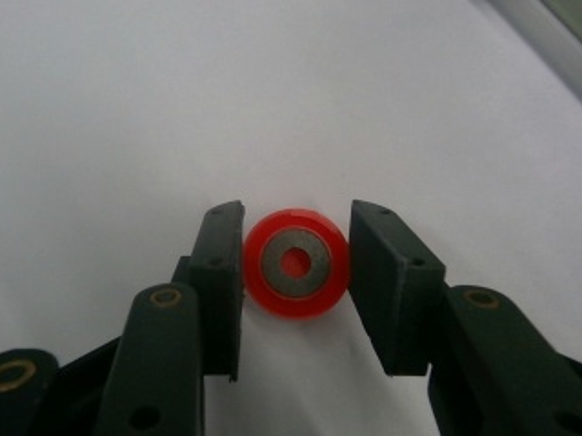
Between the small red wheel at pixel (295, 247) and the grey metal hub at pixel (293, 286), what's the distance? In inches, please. ~0.4 inches
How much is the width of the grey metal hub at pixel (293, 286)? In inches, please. 0.6 inches wide.
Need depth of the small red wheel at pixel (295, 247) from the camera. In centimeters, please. Estimated at 9.3 centimeters.
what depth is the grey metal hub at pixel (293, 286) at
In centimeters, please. The grey metal hub at pixel (293, 286) sits about 9.2 centimeters away.
